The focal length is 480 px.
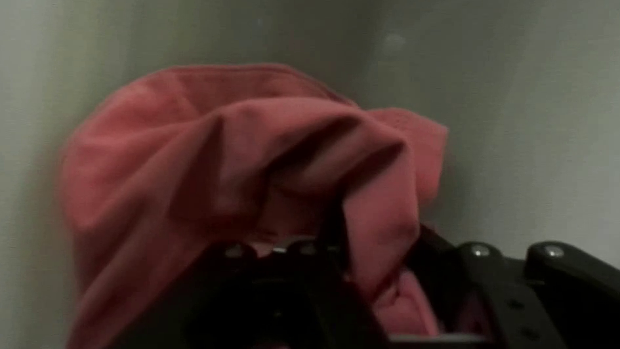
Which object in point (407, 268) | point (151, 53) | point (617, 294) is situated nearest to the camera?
point (617, 294)

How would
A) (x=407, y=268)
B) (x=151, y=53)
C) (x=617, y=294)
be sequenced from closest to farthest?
(x=617, y=294) → (x=407, y=268) → (x=151, y=53)

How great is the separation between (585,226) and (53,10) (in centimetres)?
19.4

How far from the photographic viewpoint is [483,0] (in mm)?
155

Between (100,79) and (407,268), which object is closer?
(407,268)

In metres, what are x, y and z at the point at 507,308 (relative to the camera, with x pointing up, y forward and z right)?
(-0.027, 0.099, 0.039)

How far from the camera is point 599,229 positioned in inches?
6.90

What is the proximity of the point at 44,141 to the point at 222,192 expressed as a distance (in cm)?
7.0

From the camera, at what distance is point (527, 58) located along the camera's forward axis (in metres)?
0.160

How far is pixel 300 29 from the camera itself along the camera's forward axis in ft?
0.522

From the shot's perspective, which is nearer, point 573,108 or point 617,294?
point 617,294

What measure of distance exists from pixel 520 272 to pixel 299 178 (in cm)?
6.7

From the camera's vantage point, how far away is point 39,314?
180 mm

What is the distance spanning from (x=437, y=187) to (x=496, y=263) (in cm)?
5.2

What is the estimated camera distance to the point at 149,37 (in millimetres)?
161

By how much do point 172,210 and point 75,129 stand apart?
0.053m

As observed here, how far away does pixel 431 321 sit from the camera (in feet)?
0.425

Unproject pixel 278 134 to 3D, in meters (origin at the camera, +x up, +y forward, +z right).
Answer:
(0.012, 0.145, -0.010)

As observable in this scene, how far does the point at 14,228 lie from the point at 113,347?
105mm

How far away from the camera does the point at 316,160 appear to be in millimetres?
152

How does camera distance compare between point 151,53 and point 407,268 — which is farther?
point 151,53

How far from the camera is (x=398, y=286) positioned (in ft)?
0.497

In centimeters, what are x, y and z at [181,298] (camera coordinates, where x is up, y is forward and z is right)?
(-2.7, 10.4, -2.8)
